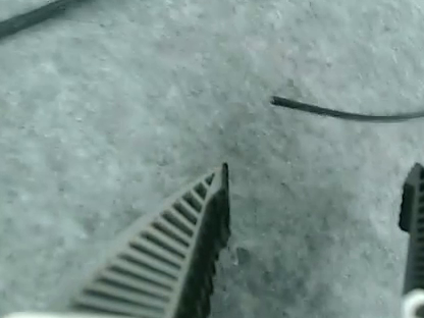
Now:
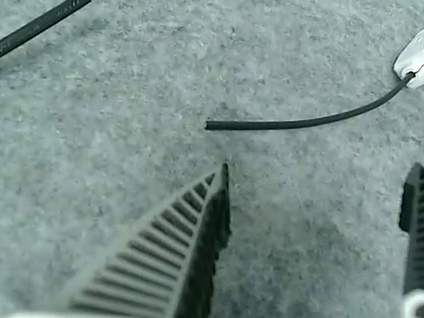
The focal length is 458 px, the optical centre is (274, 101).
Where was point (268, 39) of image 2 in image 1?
[342, 20]
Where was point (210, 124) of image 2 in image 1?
[276, 100]
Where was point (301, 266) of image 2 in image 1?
[332, 251]
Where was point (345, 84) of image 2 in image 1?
[406, 81]
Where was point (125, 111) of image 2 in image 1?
[200, 69]
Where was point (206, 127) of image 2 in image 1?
[272, 102]
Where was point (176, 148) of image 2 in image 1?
[240, 115]
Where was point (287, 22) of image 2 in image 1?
[364, 7]
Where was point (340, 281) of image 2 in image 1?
[365, 274]
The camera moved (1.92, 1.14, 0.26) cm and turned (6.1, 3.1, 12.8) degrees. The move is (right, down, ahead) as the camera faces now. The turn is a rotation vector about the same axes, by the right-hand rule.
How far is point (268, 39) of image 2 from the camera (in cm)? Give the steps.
In image 1: (342, 20)
Lens distortion: small
Without the rotation = (342, 20) rotated by (-6.1, -3.1, -12.8) degrees = (302, 59)
Disparity in x = 302 − 268 = 34 px
Pixels from centre = 302 − 274 = 28 px
Depth = (focal length × move right − pixels from centre × move ahead) ÷ disparity = (458 × 1.92 − 28 × 0.26) ÷ 34 = (879.36 − 7.28) ÷ 34 = 872.08 ÷ 34 = 25.6 cm
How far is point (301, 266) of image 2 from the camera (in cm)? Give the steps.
In image 1: (332, 251)
Lens distortion: small
Without the rotation = (332, 251) rotated by (-6.1, -3.1, -12.8) degrees = (347, 291)
Disparity in x = 347 − 301 = 46 px
Pixels from centre = 347 − 274 = 73 px
Depth = (focal length × move right − pixels from centre × move ahead) ÷ disparity = (458 × 1.92 − 73 × 0.26) ÷ 46 = (879.36 − 18.98) ÷ 46 = 860.38 ÷ 46 = 18.7 cm
